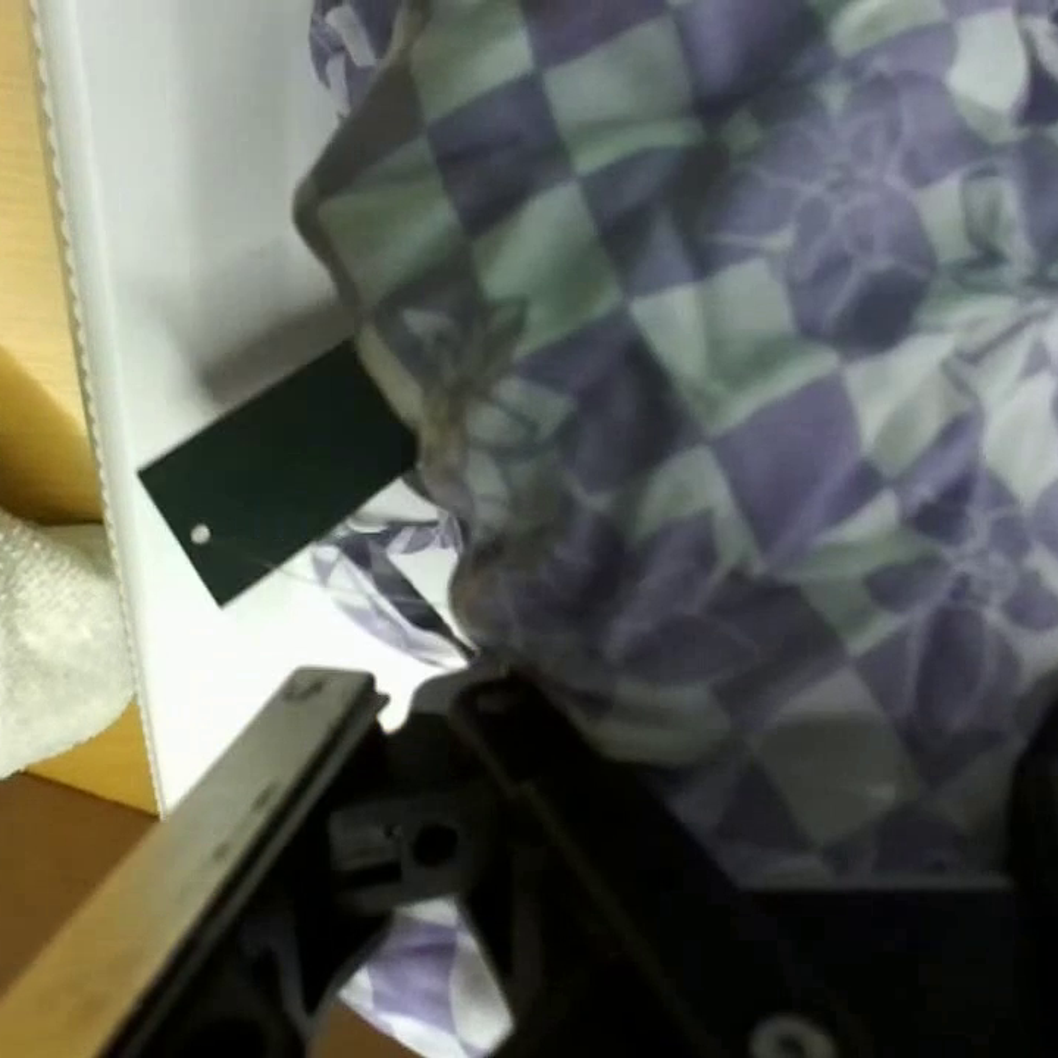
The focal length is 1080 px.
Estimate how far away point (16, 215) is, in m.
0.357
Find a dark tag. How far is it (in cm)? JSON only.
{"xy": [279, 469], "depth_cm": 22.3}
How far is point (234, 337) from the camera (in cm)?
22.5
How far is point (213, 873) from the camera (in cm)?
9.2
